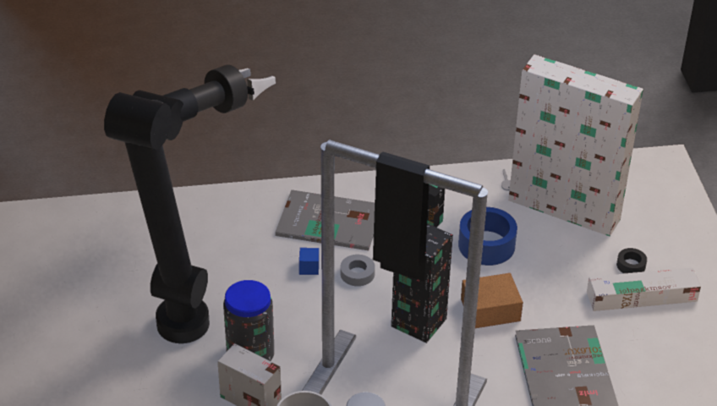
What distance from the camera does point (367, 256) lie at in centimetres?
265.3

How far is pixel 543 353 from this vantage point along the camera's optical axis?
8.194 feet

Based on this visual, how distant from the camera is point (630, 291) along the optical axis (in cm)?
256.9

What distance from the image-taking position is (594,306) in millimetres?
2578

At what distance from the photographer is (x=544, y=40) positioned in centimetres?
422.8

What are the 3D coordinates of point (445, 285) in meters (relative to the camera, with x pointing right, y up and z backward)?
(0.144, -0.137, -2.495)

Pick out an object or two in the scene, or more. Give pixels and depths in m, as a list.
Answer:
- box (496, 300): 2.536 m

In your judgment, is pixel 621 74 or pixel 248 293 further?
pixel 621 74

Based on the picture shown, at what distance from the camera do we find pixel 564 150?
8.712ft

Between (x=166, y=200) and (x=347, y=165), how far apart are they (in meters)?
1.56

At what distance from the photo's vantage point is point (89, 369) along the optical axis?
8.116 feet

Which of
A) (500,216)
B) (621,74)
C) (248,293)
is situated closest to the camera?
(248,293)

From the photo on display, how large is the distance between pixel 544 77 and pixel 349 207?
1.456 ft

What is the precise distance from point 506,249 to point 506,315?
152 mm

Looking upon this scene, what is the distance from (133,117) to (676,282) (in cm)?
101.5

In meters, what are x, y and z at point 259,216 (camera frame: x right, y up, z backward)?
(-0.181, -0.026, -2.755)

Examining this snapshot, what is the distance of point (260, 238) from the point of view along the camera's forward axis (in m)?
2.71

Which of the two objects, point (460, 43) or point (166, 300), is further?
point (460, 43)
